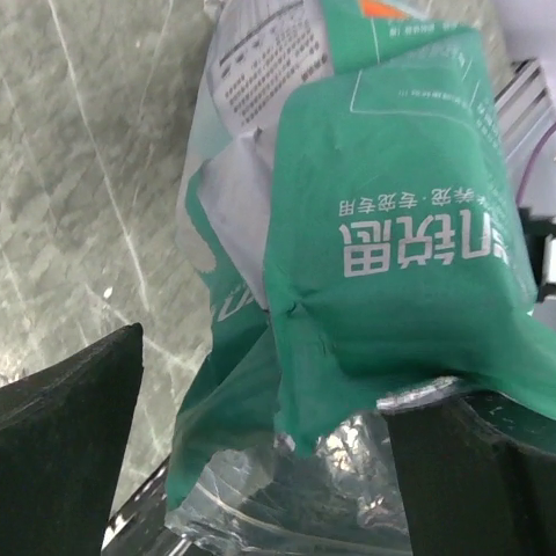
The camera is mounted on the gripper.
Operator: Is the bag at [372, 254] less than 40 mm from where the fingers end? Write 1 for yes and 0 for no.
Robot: 0
